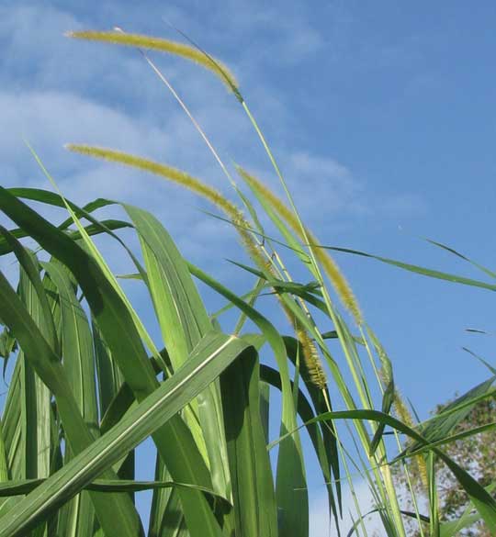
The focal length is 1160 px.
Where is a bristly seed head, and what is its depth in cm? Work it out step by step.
Pixel: (162, 47)
Endpoints: (66, 32), (235, 78)
Span in the image = √((235 − 66)² + (78 − 32)²) = 175 px
Real span ≈ 18.5 cm
Distance from the camera = focal length × real span / span in the image = 1160 × 18.5 / 175 = 122.6 cm
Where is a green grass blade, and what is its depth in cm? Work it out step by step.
Pixel: (181, 329)
Endpoints: (148, 213), (228, 497)
Span in the image = √((228 − 148)² + (497 − 213)²) = 295 px
Real span ≈ 26.6 cm
Distance from the camera = focal length × real span / span in the image = 1160 × 26.6 / 295 = 104.6 cm
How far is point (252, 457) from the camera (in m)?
0.938
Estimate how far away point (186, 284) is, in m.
1.054
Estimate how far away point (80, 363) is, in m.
1.099
